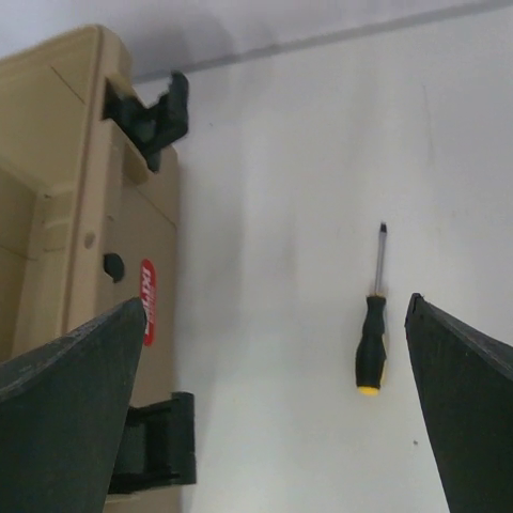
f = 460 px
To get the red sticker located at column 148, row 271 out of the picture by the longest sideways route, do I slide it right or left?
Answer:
Right.
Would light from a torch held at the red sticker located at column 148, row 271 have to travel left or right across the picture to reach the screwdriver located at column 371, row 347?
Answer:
Right.
